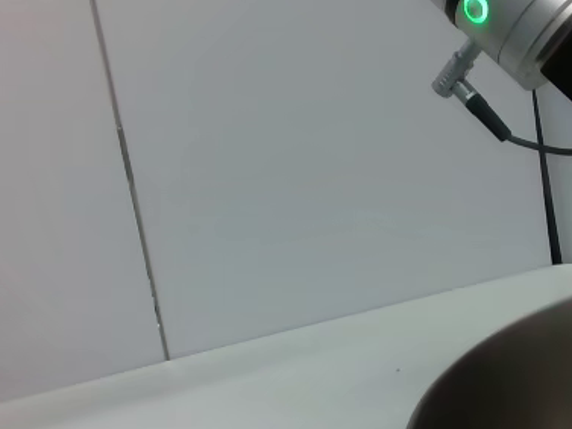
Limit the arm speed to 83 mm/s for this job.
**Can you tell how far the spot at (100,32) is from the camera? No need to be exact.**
~31 inches

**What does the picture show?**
A bare white surface in front of pale grey panels, with part of a metallic device and its cable at the upper right and a dark rounded shape at the lower right.

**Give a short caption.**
Empty white surface beside pale wall panels

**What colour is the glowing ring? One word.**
Green

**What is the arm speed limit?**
The arm speed limit is 83 mm/s.

